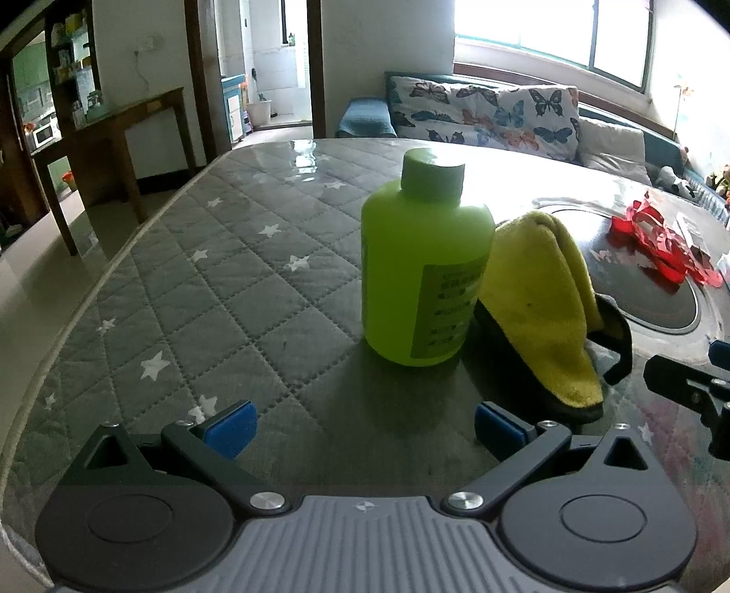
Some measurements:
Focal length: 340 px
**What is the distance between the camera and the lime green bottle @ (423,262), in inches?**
5.7 inches

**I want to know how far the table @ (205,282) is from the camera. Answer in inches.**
10.6 inches

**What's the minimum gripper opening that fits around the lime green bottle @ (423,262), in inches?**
2.4 inches

